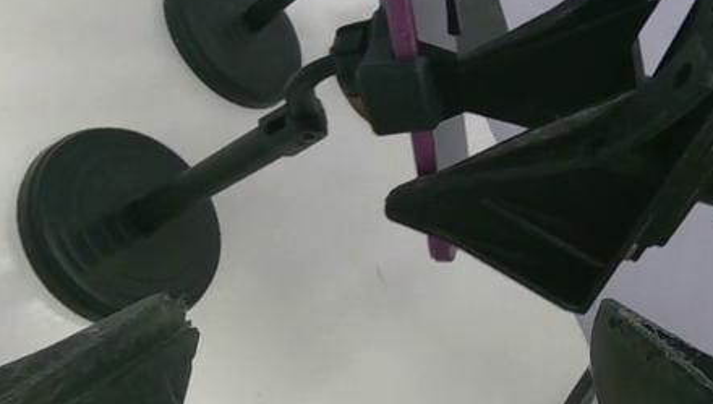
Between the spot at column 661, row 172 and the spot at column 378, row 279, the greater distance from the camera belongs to the spot at column 378, row 279.
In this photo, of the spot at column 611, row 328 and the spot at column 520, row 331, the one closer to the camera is the spot at column 611, row 328.
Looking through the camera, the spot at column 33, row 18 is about 0.40 m away.
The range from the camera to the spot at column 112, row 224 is 0.38 m.
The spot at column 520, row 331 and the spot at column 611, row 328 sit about 0.58 m from each other.
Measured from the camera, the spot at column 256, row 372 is 0.43 m away.
